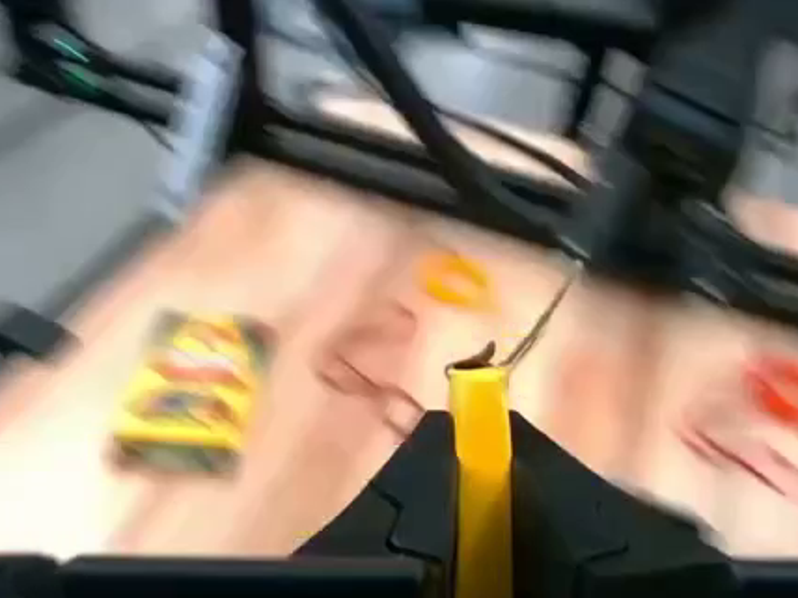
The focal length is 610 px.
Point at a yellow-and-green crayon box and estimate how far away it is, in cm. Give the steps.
Pixel: (194, 388)
Endpoints: (136, 371), (253, 411)
Size in the image = sqrt((253 - 136)^2 + (411 - 371)^2) = 124 px
True size: about 7.9 cm
Depth = focal length * true size / size in the image = 610 * 7.9 / 124 = 38.9 cm
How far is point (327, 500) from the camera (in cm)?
34.4
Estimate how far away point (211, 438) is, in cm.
35.0
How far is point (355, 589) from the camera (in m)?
0.034
